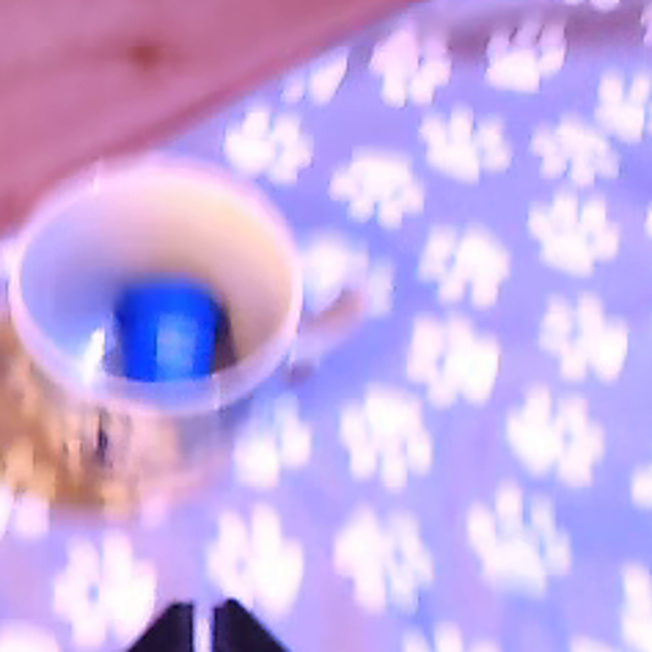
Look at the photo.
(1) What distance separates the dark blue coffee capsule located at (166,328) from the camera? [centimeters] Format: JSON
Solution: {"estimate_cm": 36.0}
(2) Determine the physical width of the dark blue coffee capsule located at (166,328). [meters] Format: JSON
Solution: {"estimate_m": 0.032}
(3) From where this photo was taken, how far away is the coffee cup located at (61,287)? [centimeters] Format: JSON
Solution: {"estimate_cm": 35.9}
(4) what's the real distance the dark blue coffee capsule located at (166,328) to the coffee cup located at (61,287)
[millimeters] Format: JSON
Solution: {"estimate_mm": 33}
